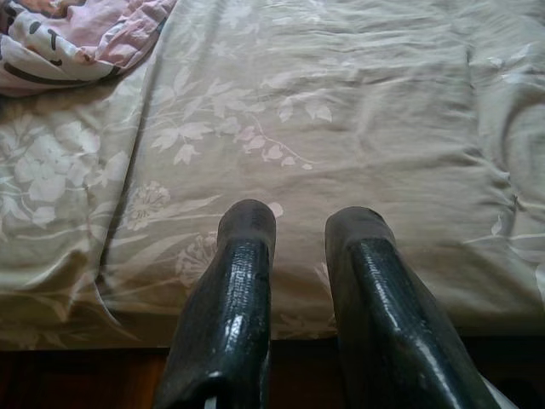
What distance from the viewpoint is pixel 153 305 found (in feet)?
1.180

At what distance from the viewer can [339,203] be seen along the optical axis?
0.356 meters

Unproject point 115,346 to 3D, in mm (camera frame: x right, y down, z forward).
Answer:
(-184, 167, 402)

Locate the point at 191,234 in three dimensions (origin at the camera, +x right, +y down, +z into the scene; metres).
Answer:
(-0.085, 0.032, 0.360)

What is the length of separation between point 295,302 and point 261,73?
0.306 m

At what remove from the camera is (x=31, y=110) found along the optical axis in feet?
1.546

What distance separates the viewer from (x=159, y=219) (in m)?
0.372

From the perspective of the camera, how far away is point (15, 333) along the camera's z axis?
1.301 ft

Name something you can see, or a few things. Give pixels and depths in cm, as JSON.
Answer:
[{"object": "floral beige sheet", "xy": [341, 103], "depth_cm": 42.2}]

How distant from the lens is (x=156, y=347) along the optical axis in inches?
15.86

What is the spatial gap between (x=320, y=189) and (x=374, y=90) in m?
0.160

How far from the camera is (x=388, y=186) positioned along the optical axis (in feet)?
1.178

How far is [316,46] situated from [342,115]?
0.446ft

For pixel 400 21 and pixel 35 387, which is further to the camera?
pixel 35 387

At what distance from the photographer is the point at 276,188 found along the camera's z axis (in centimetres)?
37.4

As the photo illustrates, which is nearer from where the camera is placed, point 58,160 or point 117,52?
point 58,160

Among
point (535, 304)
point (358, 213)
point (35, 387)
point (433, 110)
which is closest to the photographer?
point (358, 213)

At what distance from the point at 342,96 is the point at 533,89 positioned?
0.222 m
